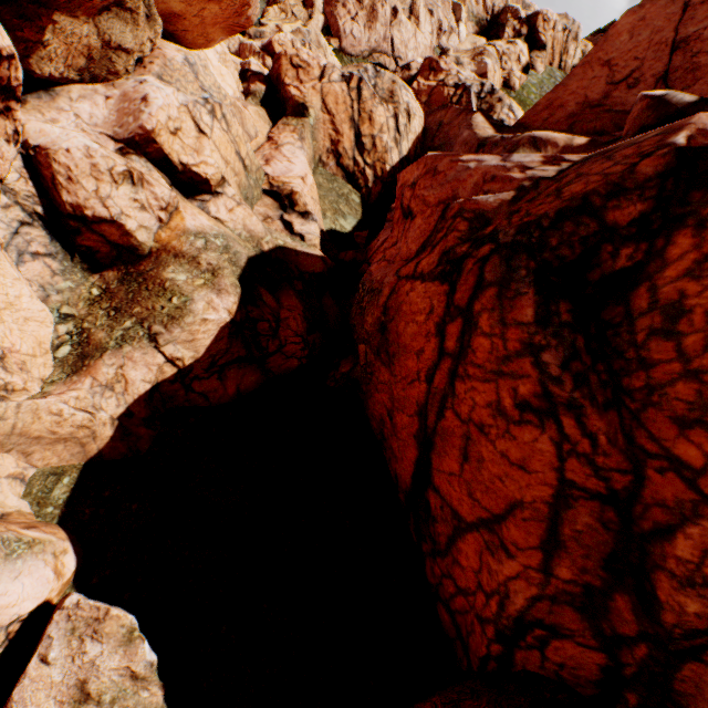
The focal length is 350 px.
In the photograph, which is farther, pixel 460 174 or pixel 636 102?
pixel 636 102

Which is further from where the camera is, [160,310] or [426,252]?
[160,310]

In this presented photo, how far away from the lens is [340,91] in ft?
82.2

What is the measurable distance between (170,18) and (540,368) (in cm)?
2094

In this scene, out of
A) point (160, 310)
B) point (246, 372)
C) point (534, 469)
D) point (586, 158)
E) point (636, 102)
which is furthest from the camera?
point (636, 102)

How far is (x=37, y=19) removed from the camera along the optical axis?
11.0 m

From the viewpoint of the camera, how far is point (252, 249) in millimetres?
16094

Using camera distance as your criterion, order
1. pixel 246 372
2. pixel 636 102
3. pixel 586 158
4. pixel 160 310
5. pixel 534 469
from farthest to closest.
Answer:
pixel 636 102, pixel 246 372, pixel 160 310, pixel 586 158, pixel 534 469

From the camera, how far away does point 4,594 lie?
7160mm

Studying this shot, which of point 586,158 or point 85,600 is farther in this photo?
point 586,158

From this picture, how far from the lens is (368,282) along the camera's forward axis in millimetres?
13773

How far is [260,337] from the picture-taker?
14.0 metres

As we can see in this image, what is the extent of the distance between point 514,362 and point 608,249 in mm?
2894

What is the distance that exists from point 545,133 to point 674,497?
20.8 meters

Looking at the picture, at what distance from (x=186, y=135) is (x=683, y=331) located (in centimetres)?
1651

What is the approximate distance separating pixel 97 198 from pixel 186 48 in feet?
37.3

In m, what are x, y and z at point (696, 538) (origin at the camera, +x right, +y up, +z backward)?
(5.19, -2.79, -5.37)

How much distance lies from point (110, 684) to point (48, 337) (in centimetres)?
971

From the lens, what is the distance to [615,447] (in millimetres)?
5992

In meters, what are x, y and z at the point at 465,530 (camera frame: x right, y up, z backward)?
(2.67, -4.23, -8.49)

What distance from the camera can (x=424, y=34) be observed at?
3844cm

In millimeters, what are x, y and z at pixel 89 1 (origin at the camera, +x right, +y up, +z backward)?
(-8513, 11322, -11375)

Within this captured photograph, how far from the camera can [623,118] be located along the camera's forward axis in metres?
24.0
